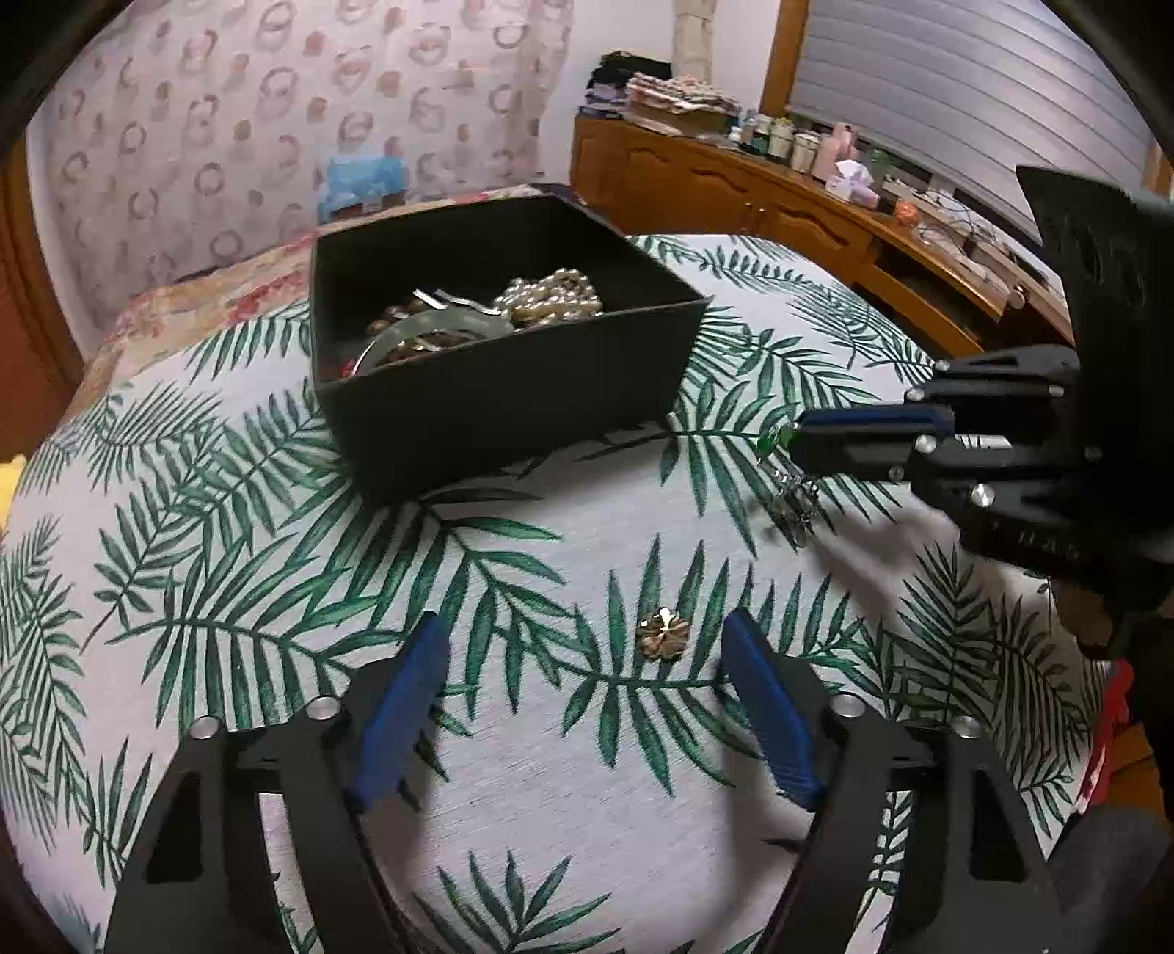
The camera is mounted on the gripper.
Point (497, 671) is 0.0 cm above the table.
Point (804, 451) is 3.1 cm above the table.
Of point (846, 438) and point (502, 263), point (502, 263) is lower.
